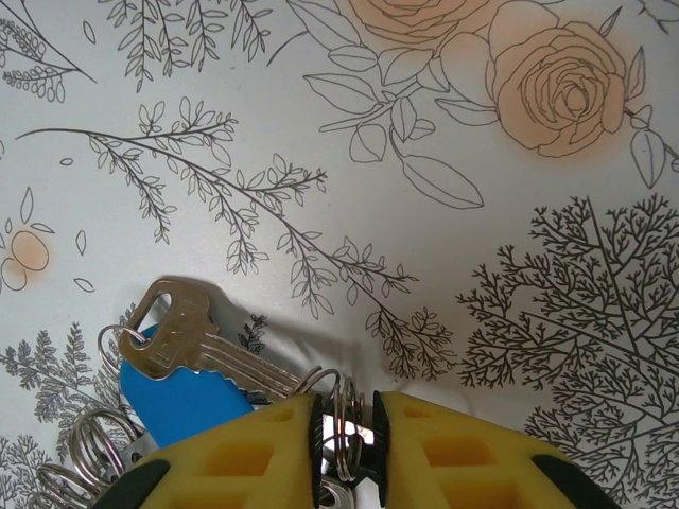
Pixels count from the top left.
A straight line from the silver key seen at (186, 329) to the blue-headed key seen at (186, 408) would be 19 millimetres long.
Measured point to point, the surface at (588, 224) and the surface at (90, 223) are 126 millimetres apart.
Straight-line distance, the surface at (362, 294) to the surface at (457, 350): 27 millimetres.
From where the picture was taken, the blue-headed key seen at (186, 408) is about 99 millimetres away.
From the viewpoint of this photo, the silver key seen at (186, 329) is 104 millimetres away.
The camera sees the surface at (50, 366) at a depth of 125 millimetres.
